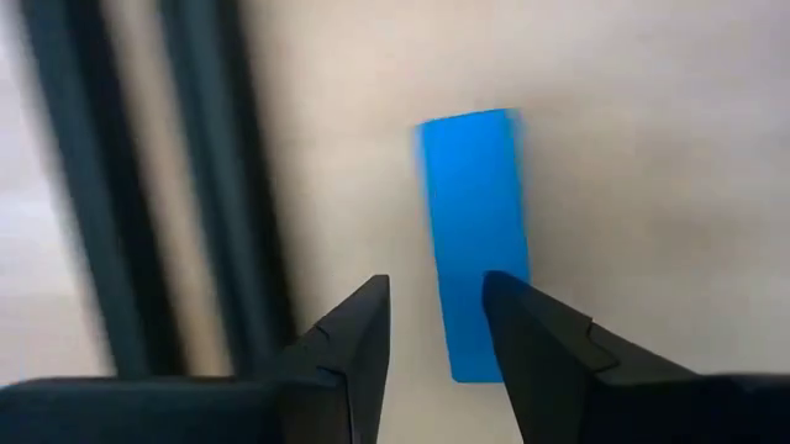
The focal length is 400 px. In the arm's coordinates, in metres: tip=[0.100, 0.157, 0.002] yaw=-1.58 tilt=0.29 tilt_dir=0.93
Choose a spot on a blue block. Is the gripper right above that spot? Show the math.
Blue block: pixel (475, 236)
Spot straight below the gripper: (435, 295)
Gap right in the image ≈ 0.011 m
Gap up in the image ≈ 0.017 m
Image right, in the arm's axes = (cos(yaw), sin(yaw)) = (cos(-1.58), sin(-1.58)) = (-0.009, -1.000)
Image up, in the arm's axes = (-sin(yaw), cos(yaw)) = (1.000, -0.009)
Move = gap right × image right + gap up × image up = 0.011 × (-0.009, -1.000) + 0.017 × (1.000, -0.009) = (0.017, -0.011) m
New position = tip + move = (0.100, 0.157) + (0.017, -0.011) = (0.117, 0.146) m
Distance to move = √(0.017² + (-0.011)²) = 0.02025 m
Lined up (within 0.02 m)? 0.02025 ≥ 0.02, so no
